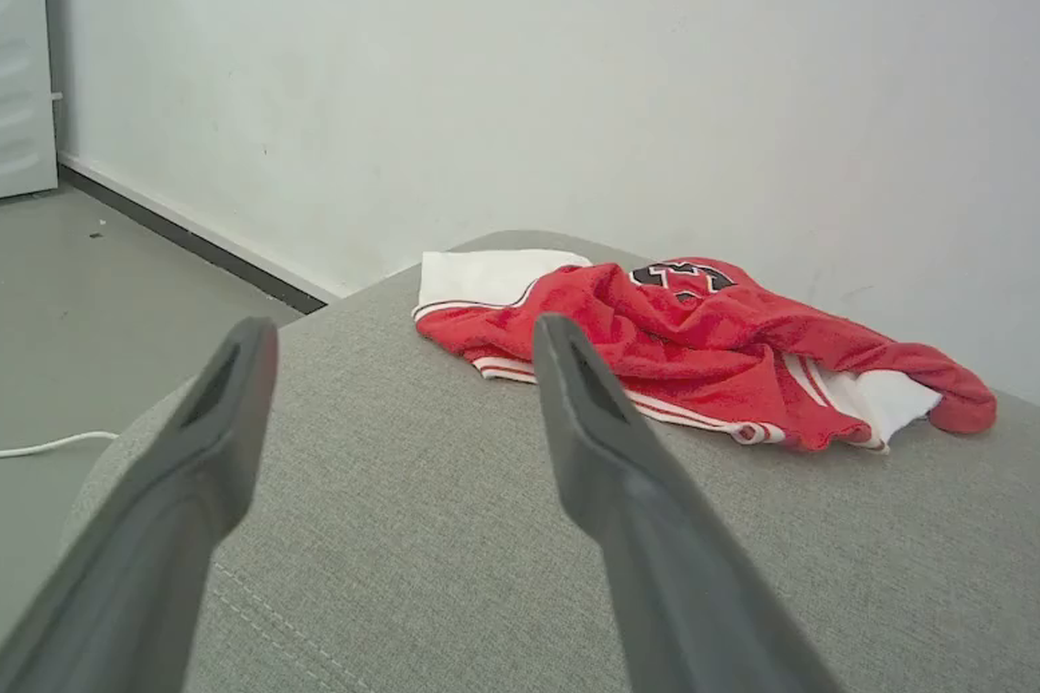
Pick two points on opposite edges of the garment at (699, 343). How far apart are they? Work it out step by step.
True size ≈ 38.9 cm
Endpoints: (421, 271), (994, 420)
Apparent size = √((994 − 421)² + (420 − 271)²) = 592 px
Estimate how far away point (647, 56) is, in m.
0.73
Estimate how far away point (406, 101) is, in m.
0.95
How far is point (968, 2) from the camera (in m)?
0.56
